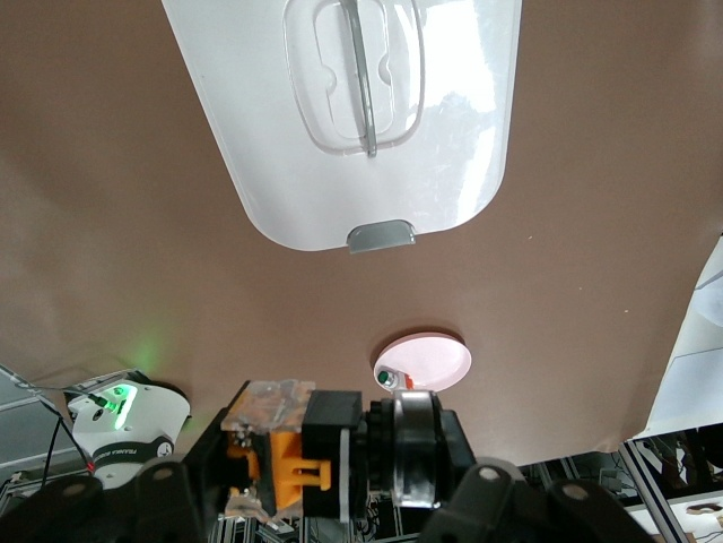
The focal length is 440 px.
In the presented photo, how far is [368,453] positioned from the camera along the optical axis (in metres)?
0.131

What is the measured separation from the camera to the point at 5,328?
0.683m

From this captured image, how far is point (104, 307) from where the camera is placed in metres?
0.669

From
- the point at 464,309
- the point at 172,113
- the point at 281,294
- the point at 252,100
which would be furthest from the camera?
the point at 464,309

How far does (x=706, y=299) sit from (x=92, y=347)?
3.574ft

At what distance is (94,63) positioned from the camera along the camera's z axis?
0.437 m

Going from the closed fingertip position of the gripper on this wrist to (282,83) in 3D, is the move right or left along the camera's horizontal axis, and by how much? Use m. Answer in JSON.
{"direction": "left", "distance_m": 0.050}

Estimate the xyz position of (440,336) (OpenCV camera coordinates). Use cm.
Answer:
(13.2, 10.6, 77.5)

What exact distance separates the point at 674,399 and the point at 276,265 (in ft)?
3.371

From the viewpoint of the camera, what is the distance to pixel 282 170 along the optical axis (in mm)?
369

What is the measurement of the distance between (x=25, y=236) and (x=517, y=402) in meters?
0.960

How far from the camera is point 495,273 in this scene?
2.281 feet

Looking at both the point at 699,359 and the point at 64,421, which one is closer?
the point at 64,421

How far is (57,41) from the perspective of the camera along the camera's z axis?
42.1cm

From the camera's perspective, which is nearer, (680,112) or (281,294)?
(680,112)

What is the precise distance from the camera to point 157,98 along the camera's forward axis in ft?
1.528

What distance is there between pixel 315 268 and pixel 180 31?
39.8 centimetres

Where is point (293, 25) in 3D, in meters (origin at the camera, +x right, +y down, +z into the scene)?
(-0.049, -0.170, 0.295)

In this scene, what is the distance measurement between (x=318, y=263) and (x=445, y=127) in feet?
1.103

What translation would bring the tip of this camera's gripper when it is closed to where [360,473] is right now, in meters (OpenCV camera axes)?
(0.009, -0.005, -0.037)

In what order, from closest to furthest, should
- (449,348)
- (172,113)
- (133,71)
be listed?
1. (133,71)
2. (172,113)
3. (449,348)

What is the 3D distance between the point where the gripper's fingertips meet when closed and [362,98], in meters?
0.257

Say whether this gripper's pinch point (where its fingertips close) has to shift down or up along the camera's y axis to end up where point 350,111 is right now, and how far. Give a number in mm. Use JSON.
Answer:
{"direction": "up", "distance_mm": 190}

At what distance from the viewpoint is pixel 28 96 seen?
0.453m

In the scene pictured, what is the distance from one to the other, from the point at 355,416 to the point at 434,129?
281 mm

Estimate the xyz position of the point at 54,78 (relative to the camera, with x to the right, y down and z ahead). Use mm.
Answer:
(-317, -202, 443)

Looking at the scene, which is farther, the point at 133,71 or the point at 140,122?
the point at 140,122
